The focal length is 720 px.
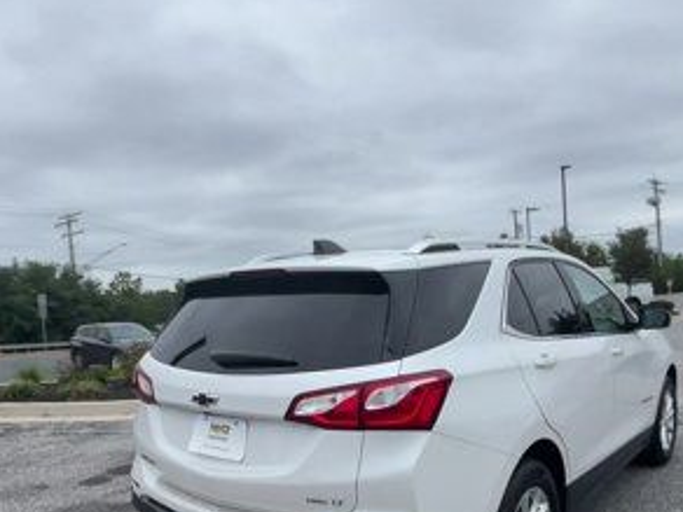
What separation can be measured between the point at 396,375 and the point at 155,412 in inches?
53.9

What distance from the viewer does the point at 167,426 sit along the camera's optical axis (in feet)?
10.7

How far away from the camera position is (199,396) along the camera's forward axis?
117 inches

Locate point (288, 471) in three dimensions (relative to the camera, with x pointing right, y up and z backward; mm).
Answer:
(-198, -828, -2657)

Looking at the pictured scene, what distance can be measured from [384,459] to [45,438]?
6.53 m

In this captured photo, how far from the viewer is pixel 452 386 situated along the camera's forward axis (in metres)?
2.67

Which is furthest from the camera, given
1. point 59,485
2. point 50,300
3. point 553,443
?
point 50,300

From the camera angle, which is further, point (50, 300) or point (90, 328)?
point (50, 300)

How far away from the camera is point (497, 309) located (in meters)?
3.18

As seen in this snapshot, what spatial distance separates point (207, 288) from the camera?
3.55 metres

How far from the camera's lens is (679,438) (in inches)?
253

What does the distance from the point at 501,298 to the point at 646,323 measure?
212cm

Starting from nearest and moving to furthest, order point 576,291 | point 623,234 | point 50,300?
point 576,291 → point 50,300 → point 623,234

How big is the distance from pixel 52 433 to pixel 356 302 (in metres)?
6.56

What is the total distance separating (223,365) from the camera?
3016 millimetres

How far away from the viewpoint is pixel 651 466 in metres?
5.49

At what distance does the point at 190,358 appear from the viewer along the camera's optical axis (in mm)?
3225

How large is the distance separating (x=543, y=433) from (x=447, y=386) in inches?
33.4

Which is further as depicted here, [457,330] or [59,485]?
[59,485]

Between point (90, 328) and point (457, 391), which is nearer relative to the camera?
point (457, 391)

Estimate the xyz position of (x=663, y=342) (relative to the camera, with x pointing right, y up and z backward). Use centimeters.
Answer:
(252, -70, -549)

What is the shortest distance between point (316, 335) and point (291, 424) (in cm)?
37

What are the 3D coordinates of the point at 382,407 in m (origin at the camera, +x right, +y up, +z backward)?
(0.15, -0.56, -2.57)
